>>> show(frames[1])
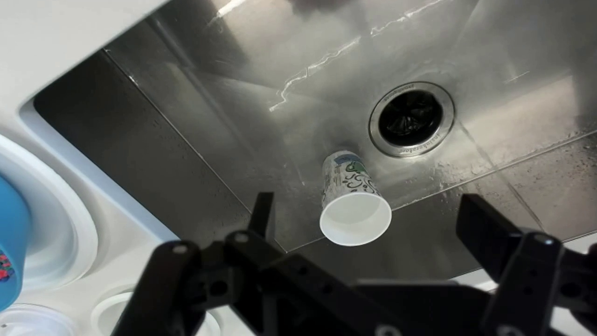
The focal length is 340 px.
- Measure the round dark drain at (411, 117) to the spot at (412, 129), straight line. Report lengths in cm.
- 2.1 centimetres.
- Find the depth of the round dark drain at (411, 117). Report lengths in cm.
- 46.9 centimetres.
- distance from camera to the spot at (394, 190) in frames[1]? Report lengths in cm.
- 53.2 centimetres.
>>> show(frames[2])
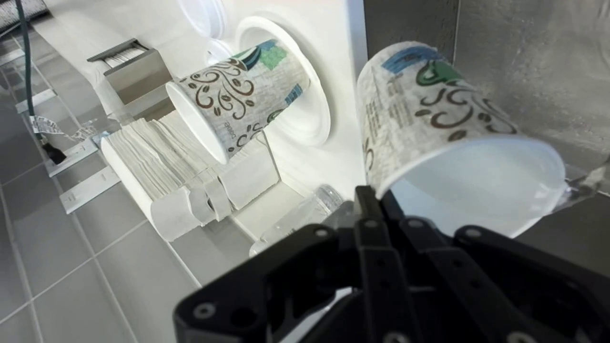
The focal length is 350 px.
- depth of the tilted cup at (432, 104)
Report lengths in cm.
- 16.3 centimetres.
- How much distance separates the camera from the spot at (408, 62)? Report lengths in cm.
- 20.0 centimetres.
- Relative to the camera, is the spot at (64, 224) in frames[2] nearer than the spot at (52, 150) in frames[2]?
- Yep.
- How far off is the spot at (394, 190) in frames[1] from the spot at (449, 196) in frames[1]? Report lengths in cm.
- 8.7 centimetres.
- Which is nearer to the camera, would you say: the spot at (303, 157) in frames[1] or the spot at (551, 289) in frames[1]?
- The spot at (551, 289) in frames[1].
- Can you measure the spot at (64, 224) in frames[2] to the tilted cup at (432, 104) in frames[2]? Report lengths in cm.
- 69.6 centimetres.
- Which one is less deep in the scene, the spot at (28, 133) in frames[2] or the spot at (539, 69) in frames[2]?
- The spot at (539, 69) in frames[2].
